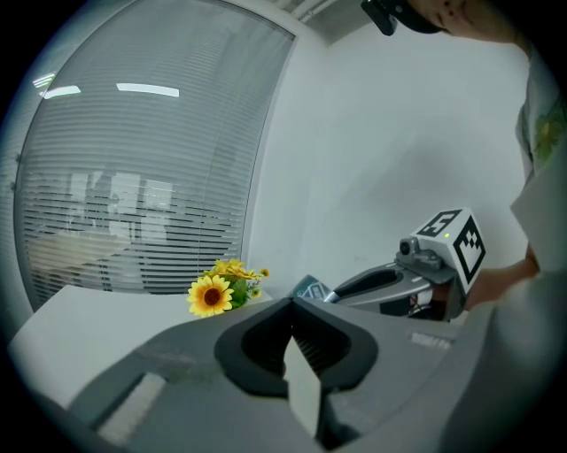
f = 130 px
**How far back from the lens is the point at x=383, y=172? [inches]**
14.7 in

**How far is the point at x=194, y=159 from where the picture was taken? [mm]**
371 mm

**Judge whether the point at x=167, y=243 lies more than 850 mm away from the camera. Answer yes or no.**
no

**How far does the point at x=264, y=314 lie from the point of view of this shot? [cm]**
7.3 cm

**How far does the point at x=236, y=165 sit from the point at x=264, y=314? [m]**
0.505 m

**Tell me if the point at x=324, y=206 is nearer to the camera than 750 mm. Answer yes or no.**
yes

